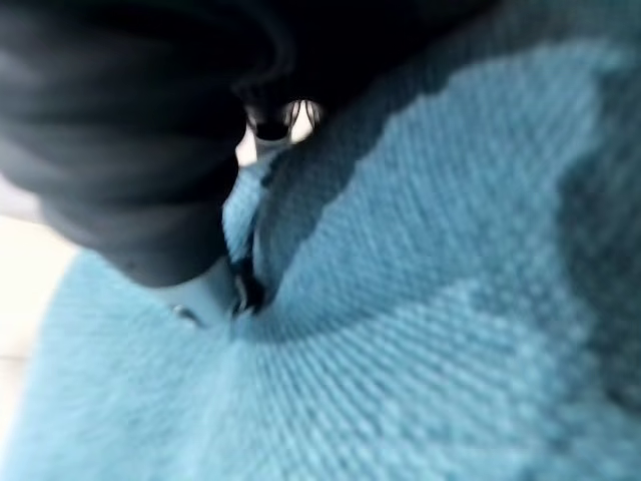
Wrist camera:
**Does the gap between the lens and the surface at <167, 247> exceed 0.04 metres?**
yep

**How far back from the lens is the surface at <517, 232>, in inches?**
2.2 inches

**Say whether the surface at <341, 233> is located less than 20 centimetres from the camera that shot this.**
yep

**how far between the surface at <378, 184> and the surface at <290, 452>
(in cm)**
5.9 centimetres

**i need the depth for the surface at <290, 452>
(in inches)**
2.4 inches

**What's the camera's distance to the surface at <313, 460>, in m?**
0.058 metres

